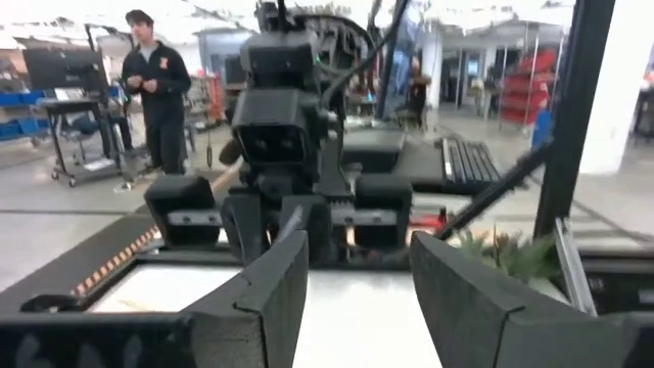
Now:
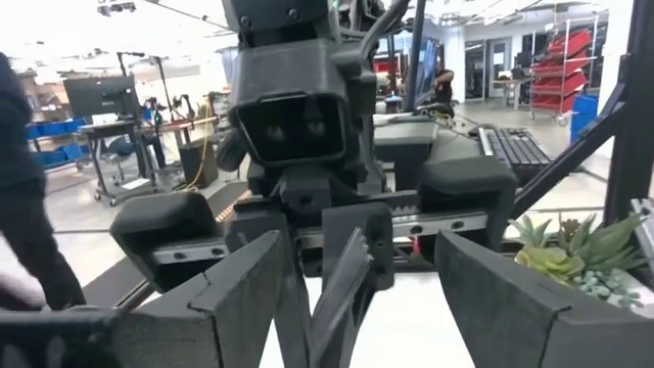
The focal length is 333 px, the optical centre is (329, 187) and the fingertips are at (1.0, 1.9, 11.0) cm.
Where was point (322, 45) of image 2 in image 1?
[296, 93]
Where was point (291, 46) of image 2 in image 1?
[277, 92]
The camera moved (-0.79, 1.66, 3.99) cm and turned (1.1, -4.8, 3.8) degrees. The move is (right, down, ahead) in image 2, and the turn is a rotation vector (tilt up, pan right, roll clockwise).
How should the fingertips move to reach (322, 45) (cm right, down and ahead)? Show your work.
Same point in image 1: (296, 93)
Lens distortion: small
Corrected for the turn = (296, 93) rotated by (-1.1, 4.8, -3.8) degrees = (318, 102)
Disparity in y = 102 − 45 = 57 px
Pixels from centre = 102 − 187 = -85 px
Depth = (focal length × move down − pixels from centre × move ahead) / disparity = (333 × 1.66 − (-85) × 3.99) / 57 = (552.78 − (-339.15)) / 57 = 891.93 / 57 = 15.6 cm
Right of the camera = (x − centre x) × depth / focal length = (322 − 329) × 15.6 / 333 = -0.3 cm
Down from the camera = (y − centre y) × depth / focal length = (45 − 187) × 15.6 / 333 = -6.7 cm
From the fingertips = (right, down, depth) − fingertips = (-0.3, -6.7, 15.6) − (1.0, 1.9, 11.0) = (-1.3, -8.6, 4.6) cm
Between the fingers? no
